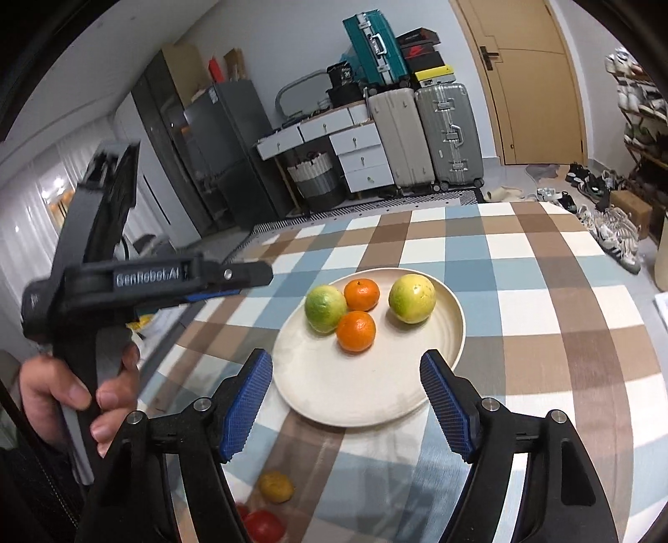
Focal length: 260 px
The real width of the yellow-green fruit near (412,298) is roughly 0.049m.
The yellow-green fruit near (412,298) and the cream plate near (355,392) sit about 0.106m from each other.
Measured from the camera, the closer of the green fruit near (325,308) and the yellow fruit near (275,486) is the yellow fruit.
